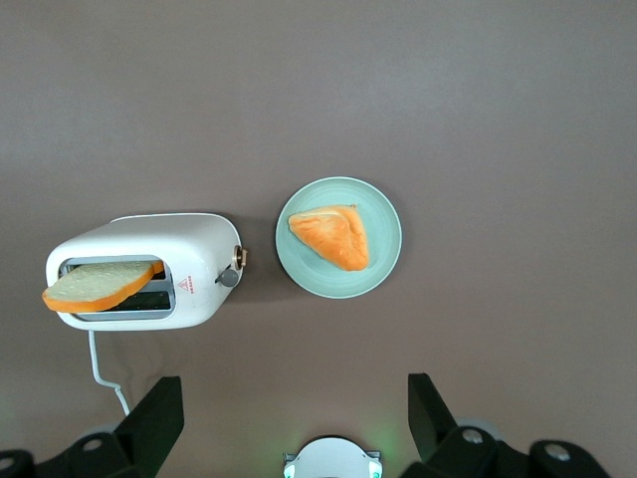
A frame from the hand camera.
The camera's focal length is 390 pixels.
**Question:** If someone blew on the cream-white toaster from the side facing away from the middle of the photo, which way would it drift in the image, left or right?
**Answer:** right

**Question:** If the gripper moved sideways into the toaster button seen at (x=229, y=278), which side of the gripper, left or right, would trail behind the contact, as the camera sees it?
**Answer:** right

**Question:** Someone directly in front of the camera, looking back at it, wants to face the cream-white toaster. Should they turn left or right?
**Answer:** right

